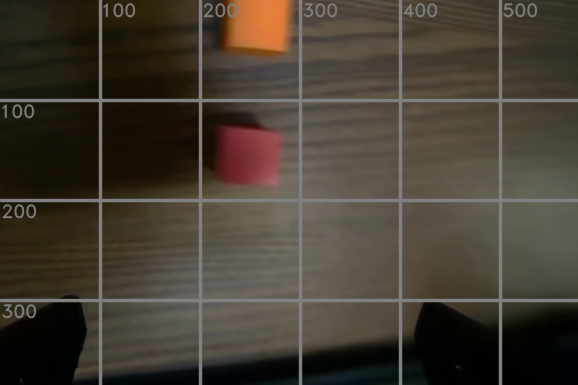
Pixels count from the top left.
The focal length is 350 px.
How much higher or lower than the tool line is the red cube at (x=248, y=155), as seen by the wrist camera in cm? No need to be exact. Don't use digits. two centimetres up
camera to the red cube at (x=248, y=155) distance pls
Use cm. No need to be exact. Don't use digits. sixteen centimetres
